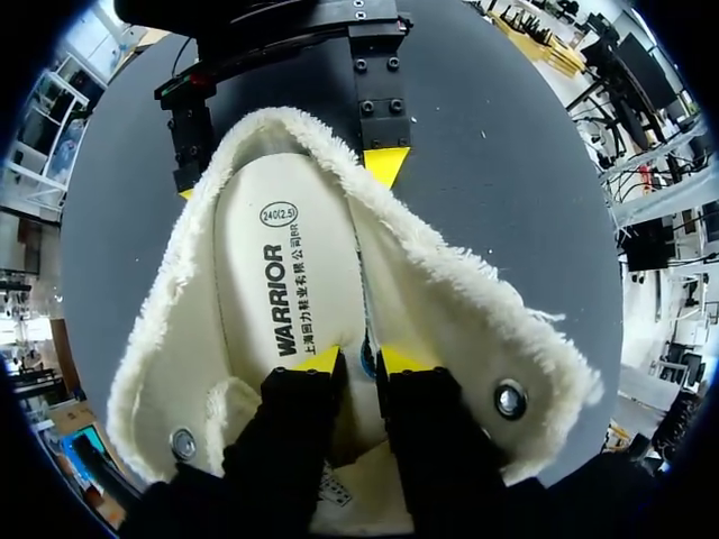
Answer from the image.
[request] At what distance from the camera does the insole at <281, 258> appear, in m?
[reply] 0.10 meters from the camera.
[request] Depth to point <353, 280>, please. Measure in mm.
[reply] Estimated at 108 millimeters.
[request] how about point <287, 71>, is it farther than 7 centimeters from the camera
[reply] yes
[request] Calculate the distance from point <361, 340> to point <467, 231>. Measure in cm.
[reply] My estimate is 8 centimeters.
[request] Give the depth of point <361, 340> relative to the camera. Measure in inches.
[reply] I'd say 4 inches.
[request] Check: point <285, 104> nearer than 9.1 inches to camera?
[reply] yes
